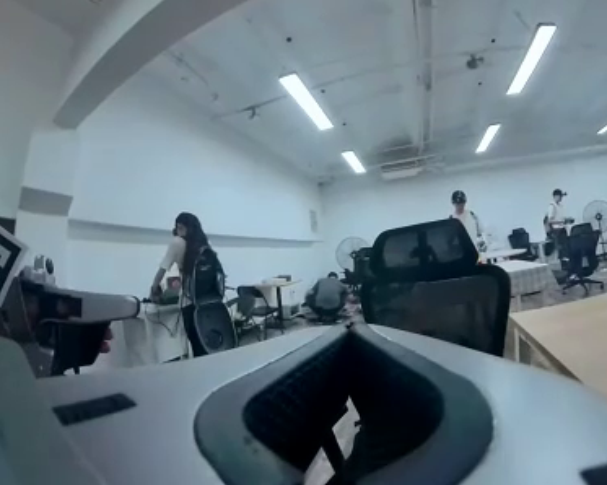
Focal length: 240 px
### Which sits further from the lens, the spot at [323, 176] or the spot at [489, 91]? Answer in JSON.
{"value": "spot at [323, 176]"}

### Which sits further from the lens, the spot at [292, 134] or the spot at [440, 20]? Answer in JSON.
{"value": "spot at [292, 134]"}

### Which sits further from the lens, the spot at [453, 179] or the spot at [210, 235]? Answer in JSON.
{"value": "spot at [453, 179]"}

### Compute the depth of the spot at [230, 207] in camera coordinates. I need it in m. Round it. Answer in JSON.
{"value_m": 3.7}

